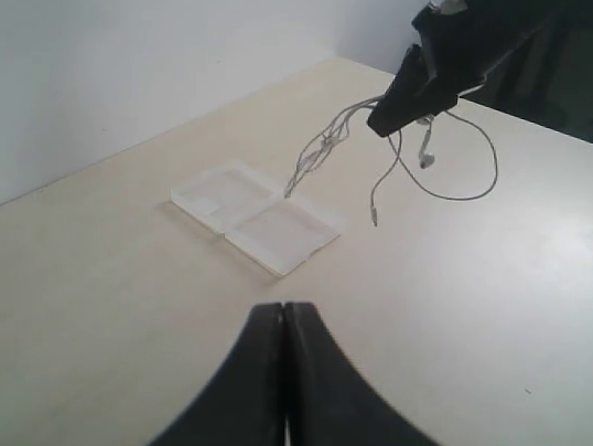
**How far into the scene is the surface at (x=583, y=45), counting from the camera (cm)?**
322.1

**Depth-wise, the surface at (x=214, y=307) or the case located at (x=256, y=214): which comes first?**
surface at (x=214, y=307)

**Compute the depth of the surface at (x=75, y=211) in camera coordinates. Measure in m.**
0.627

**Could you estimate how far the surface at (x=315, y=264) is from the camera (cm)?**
59.0

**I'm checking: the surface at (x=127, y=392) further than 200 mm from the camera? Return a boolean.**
True

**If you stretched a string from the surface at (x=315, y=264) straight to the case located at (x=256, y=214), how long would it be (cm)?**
10.3

